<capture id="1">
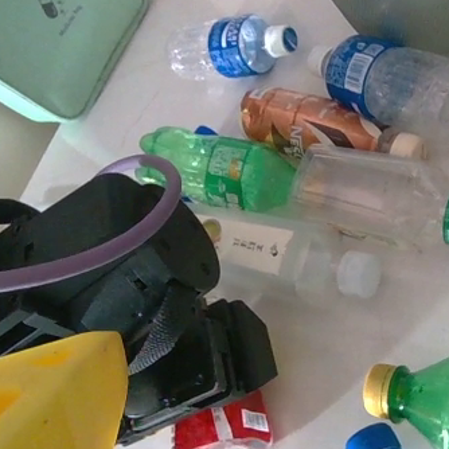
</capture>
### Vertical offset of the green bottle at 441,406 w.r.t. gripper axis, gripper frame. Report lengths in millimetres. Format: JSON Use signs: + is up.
{"up_mm": -156}

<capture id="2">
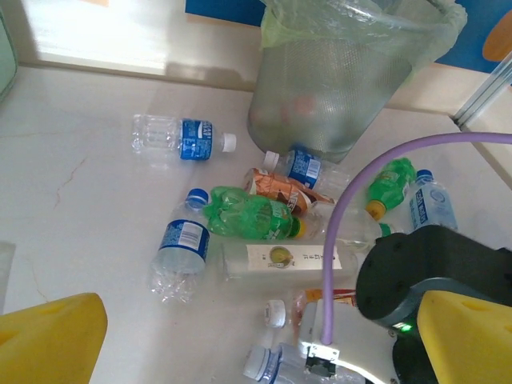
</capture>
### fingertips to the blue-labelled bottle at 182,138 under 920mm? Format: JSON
{"value": true}

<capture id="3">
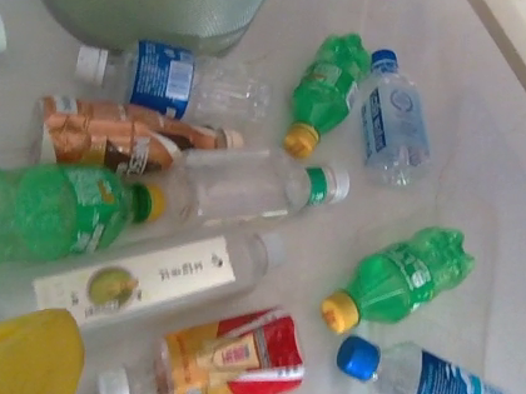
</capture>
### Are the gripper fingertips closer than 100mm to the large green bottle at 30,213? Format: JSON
{"value": false}

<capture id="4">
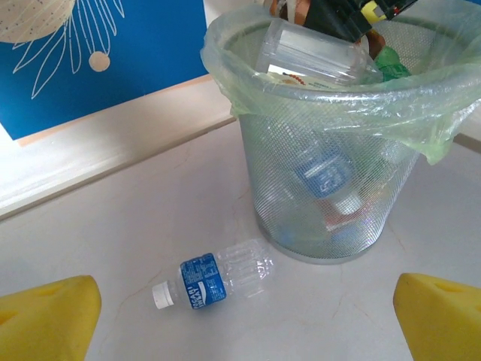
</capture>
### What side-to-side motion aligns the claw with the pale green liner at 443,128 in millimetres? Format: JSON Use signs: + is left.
{"left_mm": -185}

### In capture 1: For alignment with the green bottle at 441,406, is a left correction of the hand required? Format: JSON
{"value": false}

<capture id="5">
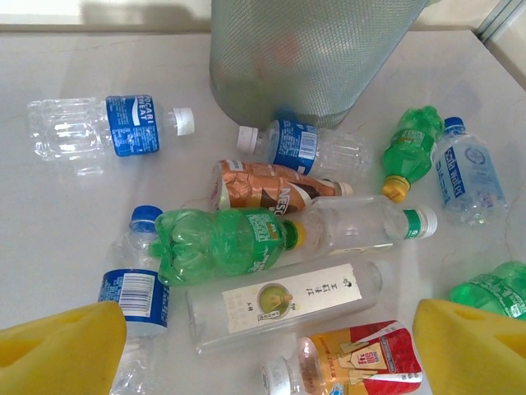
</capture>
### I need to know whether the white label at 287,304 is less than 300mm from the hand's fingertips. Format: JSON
{"value": true}

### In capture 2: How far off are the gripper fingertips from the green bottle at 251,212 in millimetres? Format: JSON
{"value_mm": 288}

